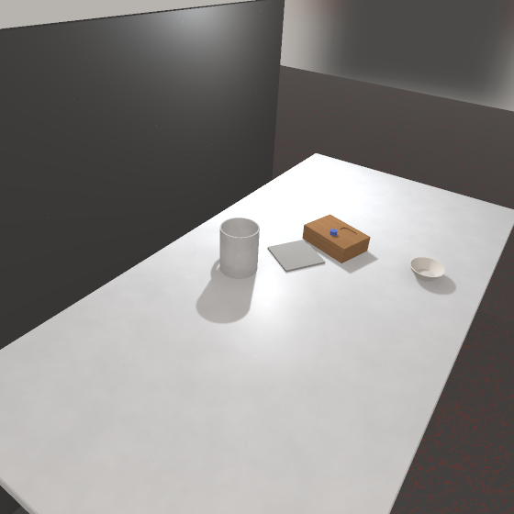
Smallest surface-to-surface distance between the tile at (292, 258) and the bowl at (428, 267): 194 mm
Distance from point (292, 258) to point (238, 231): 148 mm
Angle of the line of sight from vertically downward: 55°
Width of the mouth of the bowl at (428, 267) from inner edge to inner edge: 75 mm
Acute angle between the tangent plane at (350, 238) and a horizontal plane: 3°
